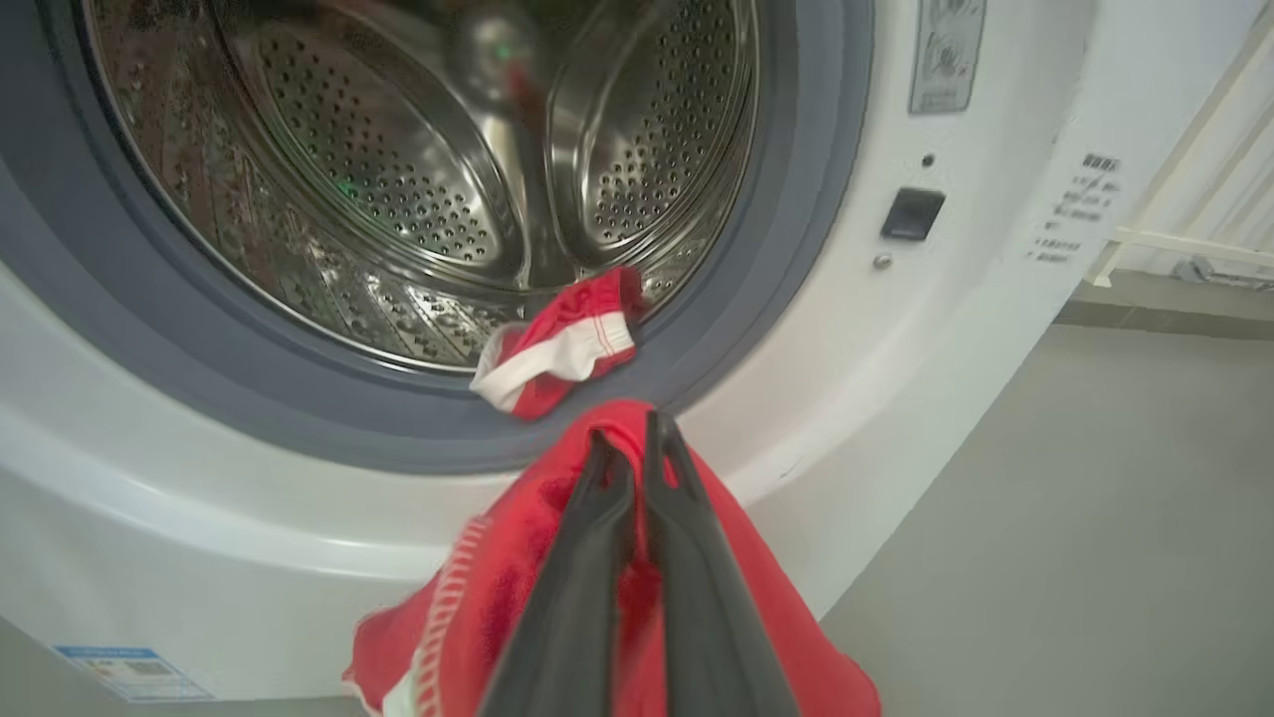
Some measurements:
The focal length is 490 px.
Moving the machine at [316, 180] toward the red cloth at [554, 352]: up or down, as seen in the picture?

Down

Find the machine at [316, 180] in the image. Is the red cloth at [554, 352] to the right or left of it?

Right

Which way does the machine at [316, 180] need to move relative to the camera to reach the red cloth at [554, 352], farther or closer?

Closer

